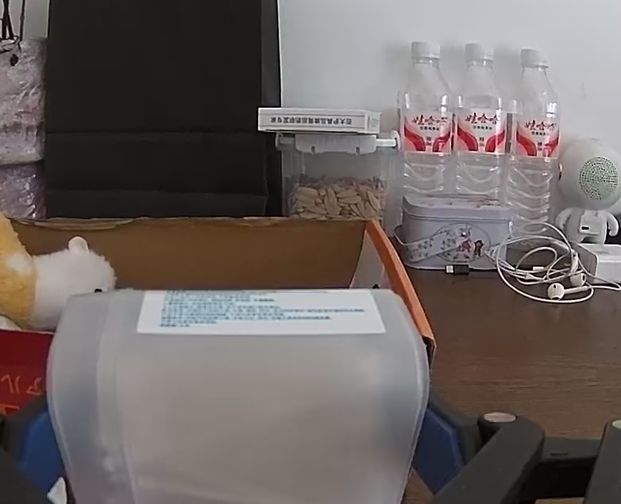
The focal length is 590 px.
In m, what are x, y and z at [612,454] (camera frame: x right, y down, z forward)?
(0.047, 0.031, 0.079)

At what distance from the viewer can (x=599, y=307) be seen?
47.4 centimetres

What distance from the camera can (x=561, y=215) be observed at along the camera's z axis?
65.0 cm

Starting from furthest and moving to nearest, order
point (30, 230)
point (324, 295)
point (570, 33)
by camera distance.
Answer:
point (570, 33) > point (30, 230) > point (324, 295)

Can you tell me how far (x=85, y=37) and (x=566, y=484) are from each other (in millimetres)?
633

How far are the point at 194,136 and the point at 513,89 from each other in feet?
1.178

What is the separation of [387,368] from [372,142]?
453 millimetres

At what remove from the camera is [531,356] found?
38.2 cm

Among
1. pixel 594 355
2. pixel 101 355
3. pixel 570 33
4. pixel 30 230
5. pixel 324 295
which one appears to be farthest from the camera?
pixel 570 33

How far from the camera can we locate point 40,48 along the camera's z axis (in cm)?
59.4

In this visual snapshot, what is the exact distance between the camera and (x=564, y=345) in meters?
0.398

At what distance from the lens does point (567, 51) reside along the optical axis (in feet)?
2.072

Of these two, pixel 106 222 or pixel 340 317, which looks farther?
pixel 106 222

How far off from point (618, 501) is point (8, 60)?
685 mm

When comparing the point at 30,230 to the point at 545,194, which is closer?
the point at 30,230

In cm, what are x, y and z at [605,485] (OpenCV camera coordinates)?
(4.2, 3.2, 7.1)

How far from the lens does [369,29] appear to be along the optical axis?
25.64 inches

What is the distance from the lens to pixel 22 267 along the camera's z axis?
14.44 inches

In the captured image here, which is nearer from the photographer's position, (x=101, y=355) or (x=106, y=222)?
(x=101, y=355)

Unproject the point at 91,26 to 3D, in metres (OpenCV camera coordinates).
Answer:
(-0.233, -0.247, 0.579)

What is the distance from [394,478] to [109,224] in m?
0.375

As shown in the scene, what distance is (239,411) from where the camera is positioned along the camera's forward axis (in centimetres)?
11.1
